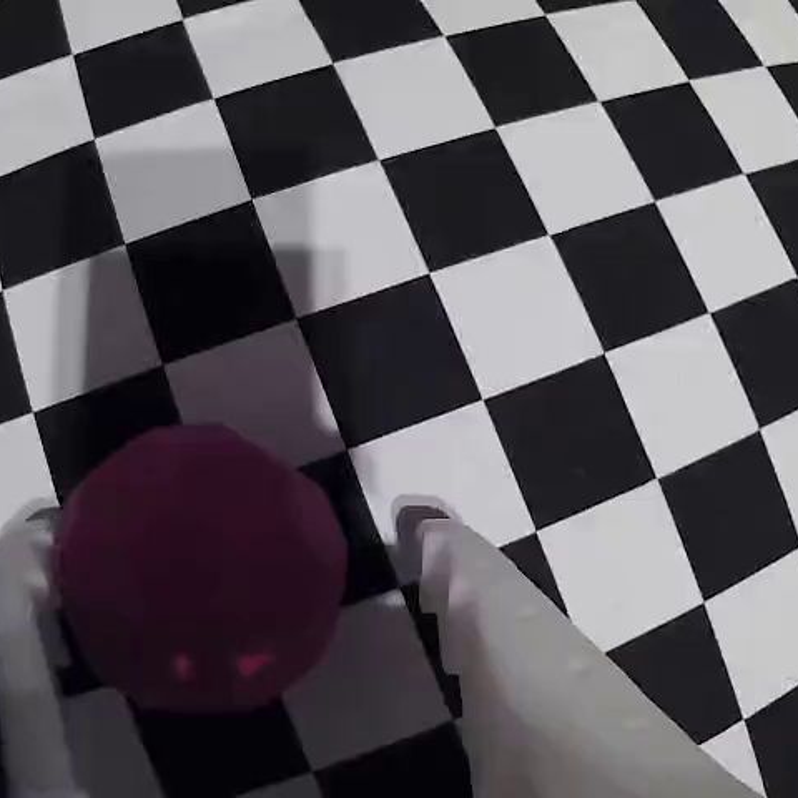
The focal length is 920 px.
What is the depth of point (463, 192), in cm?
13.8
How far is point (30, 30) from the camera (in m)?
0.146
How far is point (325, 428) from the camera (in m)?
0.127
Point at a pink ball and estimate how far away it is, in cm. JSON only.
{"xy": [200, 557], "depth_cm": 9.3}
